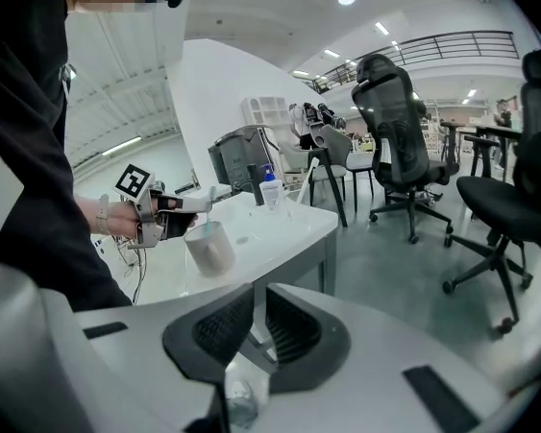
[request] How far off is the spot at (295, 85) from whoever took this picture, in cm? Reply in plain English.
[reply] The depth of the spot at (295, 85) is 291.0 cm.
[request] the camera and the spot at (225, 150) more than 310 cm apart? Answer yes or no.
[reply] No.
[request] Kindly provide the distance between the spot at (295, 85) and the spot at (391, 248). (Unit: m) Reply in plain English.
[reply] The spot at (295, 85) and the spot at (391, 248) are 4.116 m apart.
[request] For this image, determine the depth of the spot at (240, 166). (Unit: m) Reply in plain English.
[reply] The spot at (240, 166) appears at a camera distance of 1.589 m.
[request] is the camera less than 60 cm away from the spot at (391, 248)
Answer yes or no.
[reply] No.
